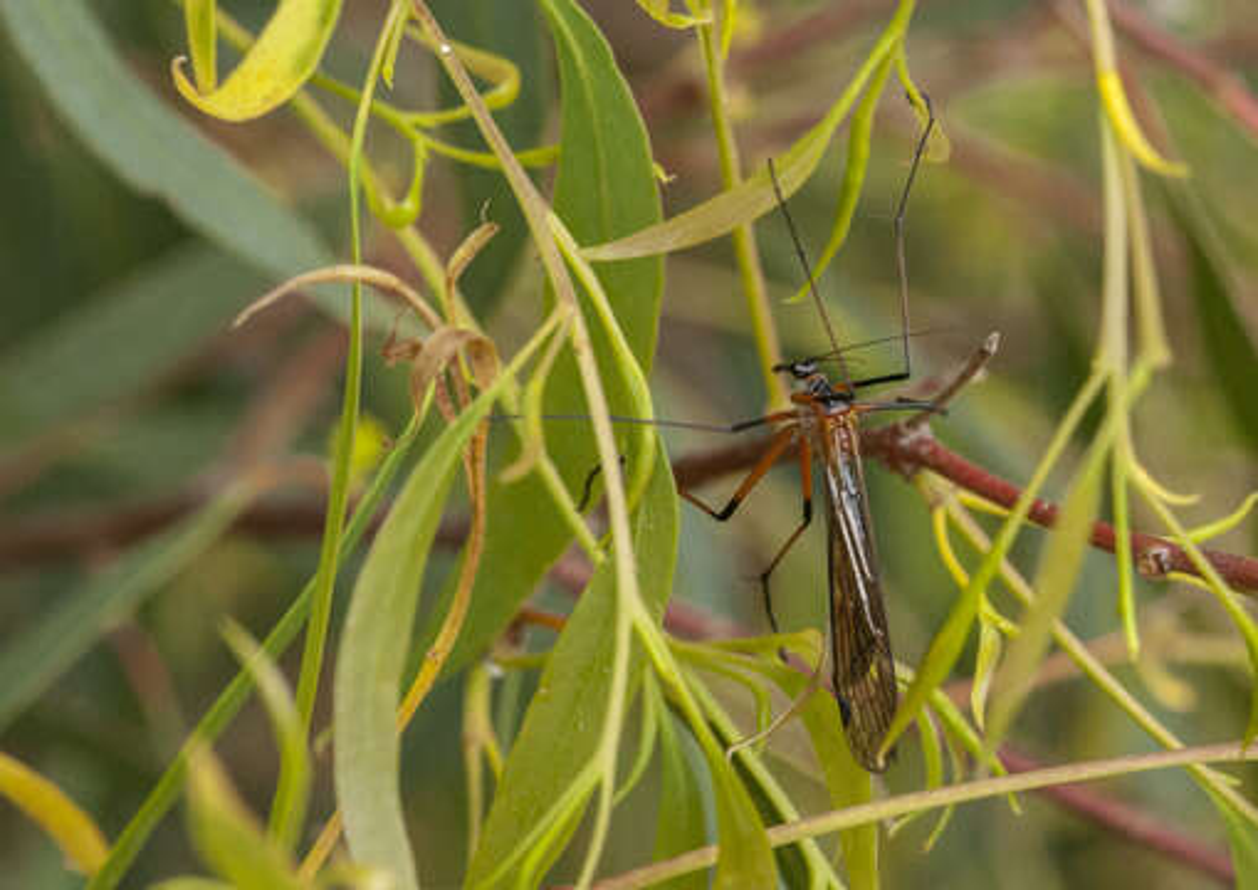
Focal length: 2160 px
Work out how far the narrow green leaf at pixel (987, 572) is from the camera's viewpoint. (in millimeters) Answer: 123 millimeters
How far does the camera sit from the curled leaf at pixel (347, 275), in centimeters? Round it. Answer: 13 centimeters
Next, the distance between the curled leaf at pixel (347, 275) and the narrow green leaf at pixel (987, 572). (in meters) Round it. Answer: 0.04 meters
